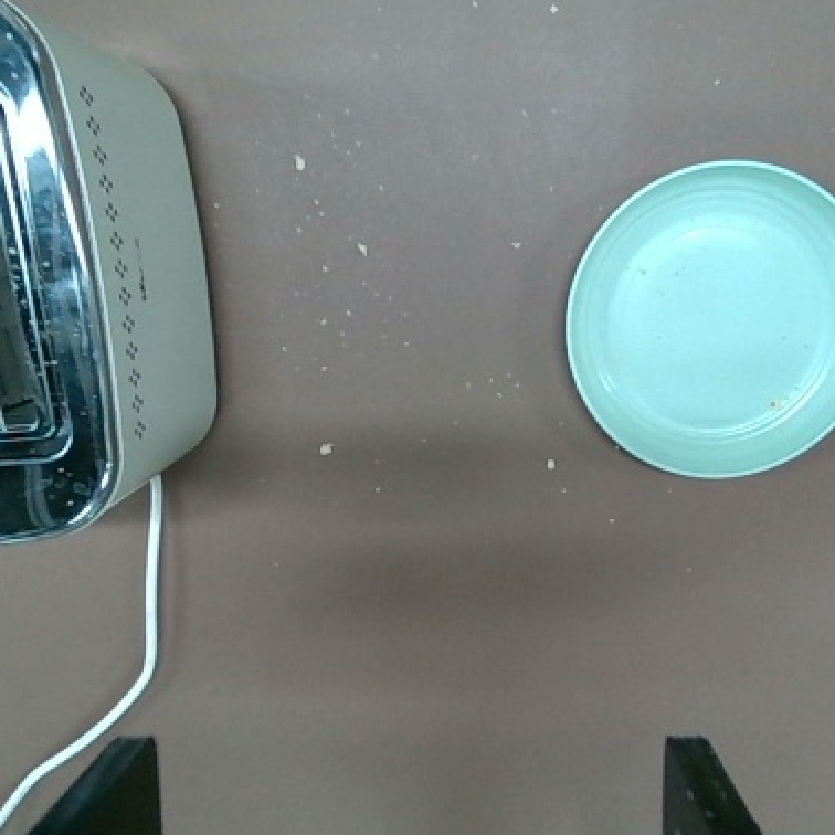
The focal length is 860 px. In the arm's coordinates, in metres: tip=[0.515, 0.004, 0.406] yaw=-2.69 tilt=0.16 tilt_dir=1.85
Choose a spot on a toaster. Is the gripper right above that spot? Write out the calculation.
Toaster: at (23, 155)
Going straight down, the gripper lands at: (469, 373)
Error right in the image: about -0.183 m
Error up in the image: about 0.131 m
Image right, in the arm's axes = (cos(yaw), sin(yaw)) = (cos(-2.69), sin(-2.69)) = (-0.900, -0.436)
Image up, in the arm's axes = (-sin(yaw), cos(yaw)) = (0.436, -0.900)
Move = error right * image right + error up * image up = -0.183 * (-0.900, -0.436) + 0.131 * (0.436, -0.900) = (0.222, -0.038) m
Target = tip + move = (0.515, 0.004) + (0.222, -0.038) = (0.737, -0.034) m
Length of the move = sqrt(0.222^2 + (-0.038)^2) = 0.225 m
Lined up (within 0.02 m)? 0.225 >= 0.02, so no
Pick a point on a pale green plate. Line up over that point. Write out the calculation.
Pale green plate: at (723, 321)
Going straight down, the gripper lands at: (469, 373)
Error right in the image: about 0.165 m
Error up in the image: about 0.031 m
Image right, in the arm's axes = (cos(yaw), sin(yaw)) = (cos(-2.69), sin(-2.69)) = (-0.900, -0.436)
Image up, in the arm's axes = (-sin(yaw), cos(yaw)) = (0.436, -0.900)
Move = error right * image right + error up * image up = 0.165 * (-0.900, -0.436) + 0.031 * (0.436, -0.900) = (-0.135, -0.100) m
Target = tip + move = (0.515, 0.004) + (-0.135, -0.100) = (0.380, -0.096) m
Length of the move = sqrt((-0.135)^2 + (-0.100)^2) = 0.168 m
Lined up before the move (within 0.02 m)? 0.168 >= 0.02, so no
